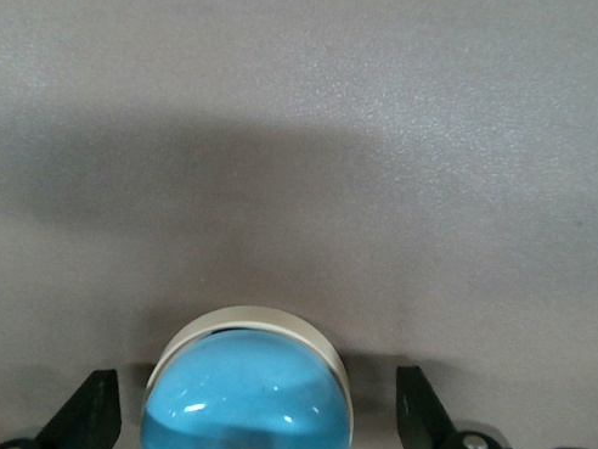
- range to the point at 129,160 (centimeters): 14.1
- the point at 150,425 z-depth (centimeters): 12.7
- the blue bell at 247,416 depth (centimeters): 12.1
